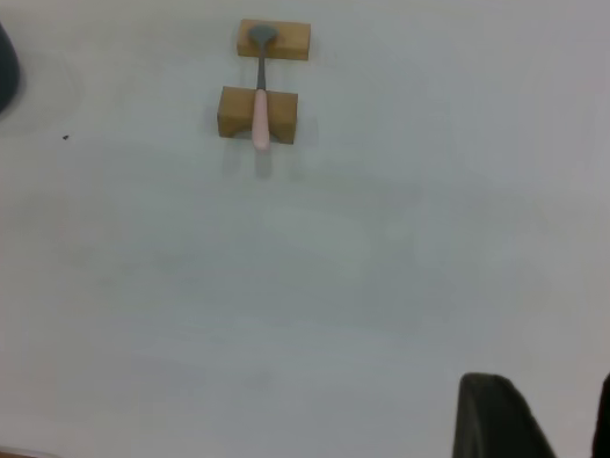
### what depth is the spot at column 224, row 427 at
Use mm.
That's 386 mm.

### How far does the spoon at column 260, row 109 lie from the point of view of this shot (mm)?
Approximately 461 mm.

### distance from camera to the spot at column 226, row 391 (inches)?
About 15.6 in.

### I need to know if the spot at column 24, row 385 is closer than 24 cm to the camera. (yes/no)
No.

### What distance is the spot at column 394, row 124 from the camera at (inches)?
19.3 in from the camera.

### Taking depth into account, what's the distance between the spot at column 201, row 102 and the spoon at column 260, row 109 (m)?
It's about 0.054 m.

